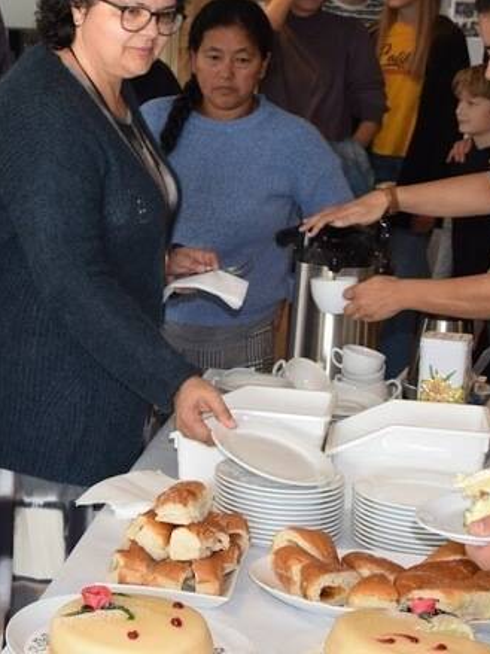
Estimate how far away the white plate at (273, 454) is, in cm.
196.9
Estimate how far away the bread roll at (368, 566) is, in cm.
172.9
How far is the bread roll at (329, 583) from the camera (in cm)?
166.1
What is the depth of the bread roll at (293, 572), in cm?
169.2
